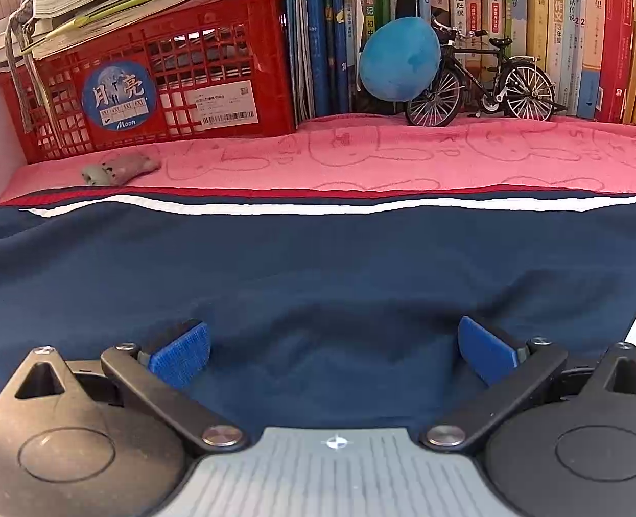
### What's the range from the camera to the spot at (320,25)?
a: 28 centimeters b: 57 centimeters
a: 28 centimeters

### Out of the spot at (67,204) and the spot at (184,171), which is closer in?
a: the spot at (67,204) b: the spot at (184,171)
a: the spot at (67,204)

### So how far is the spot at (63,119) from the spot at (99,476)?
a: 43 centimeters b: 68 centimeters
a: 43 centimeters

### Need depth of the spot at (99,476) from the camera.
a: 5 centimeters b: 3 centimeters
a: 5 centimeters

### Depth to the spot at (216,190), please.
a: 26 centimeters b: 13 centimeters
a: 26 centimeters

